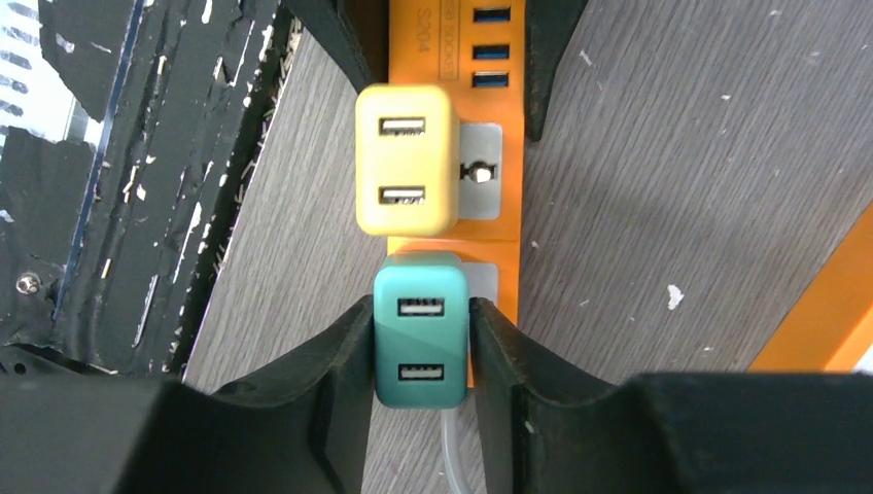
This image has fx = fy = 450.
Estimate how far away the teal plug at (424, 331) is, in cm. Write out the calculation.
Physical size ~ 2.5 cm
Opposite edges: (374, 333), (468, 330)
Size in pixels = sqrt((468 - 374)**2 + (333 - 330)**2) = 94 px
Distance from the camera = focal length * physical size / size in pixels = 450 * 2.5 / 94 = 12.0 cm
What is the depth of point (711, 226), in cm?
18.3
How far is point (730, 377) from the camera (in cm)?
3.4
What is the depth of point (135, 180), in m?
0.205
